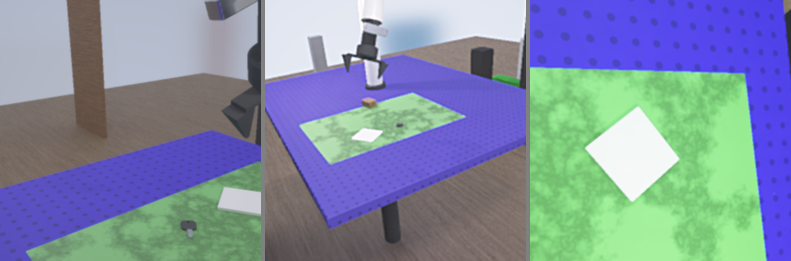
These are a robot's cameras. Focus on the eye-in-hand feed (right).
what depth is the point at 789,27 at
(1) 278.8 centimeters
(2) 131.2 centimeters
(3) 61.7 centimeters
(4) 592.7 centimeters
3
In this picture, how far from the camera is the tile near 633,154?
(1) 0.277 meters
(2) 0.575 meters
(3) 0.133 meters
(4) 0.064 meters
1
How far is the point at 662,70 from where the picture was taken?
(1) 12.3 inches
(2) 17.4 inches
1
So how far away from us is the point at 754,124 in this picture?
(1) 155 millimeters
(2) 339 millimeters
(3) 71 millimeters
2
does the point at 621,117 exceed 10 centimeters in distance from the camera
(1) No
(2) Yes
2
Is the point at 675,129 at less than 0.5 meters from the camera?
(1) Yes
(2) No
1
